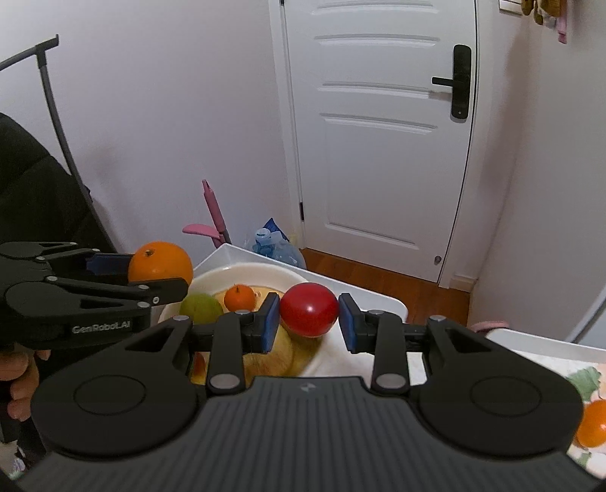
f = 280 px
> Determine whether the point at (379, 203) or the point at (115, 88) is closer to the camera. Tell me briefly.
The point at (115, 88) is nearer.
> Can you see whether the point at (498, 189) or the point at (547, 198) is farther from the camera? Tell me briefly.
The point at (498, 189) is the farther one.
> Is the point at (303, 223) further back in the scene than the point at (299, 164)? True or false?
True
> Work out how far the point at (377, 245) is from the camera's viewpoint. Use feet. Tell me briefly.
Roughly 4.6 feet.
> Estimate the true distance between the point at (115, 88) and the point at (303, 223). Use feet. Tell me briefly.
They're about 3.9 feet apart.
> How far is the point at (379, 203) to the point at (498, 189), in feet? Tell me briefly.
approx 1.8 feet
